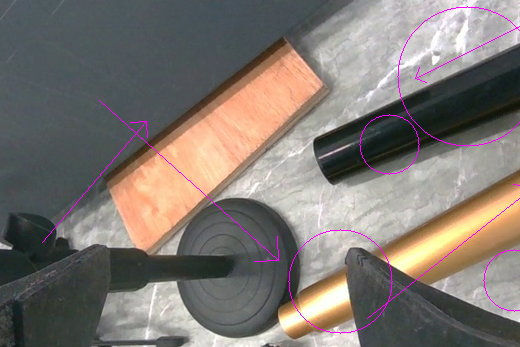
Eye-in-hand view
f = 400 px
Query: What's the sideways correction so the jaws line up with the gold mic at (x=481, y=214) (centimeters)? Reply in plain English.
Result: Should be 13.4 centimeters to the right.
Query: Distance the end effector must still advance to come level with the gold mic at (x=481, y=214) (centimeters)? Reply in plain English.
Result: That'd be 5.2 centimeters.
